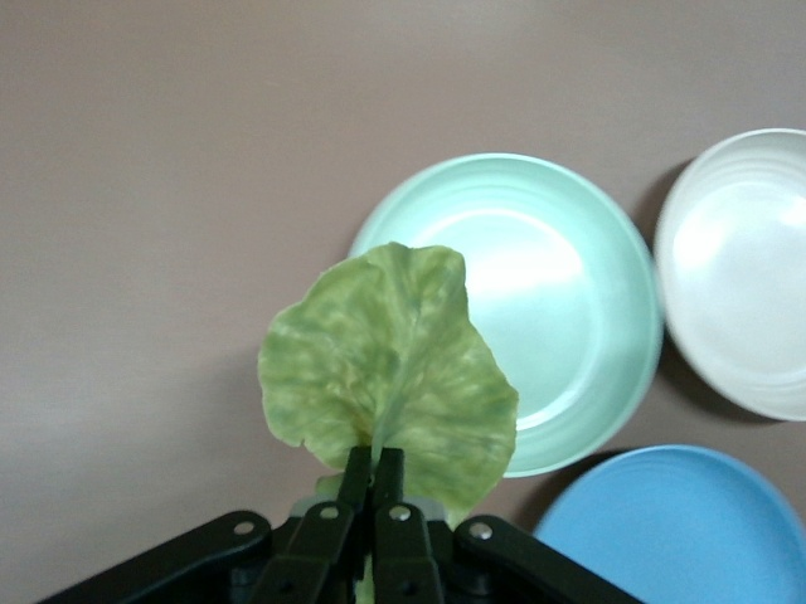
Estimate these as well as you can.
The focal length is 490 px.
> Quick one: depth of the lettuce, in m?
About 0.152 metres
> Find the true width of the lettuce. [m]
About 0.081 metres
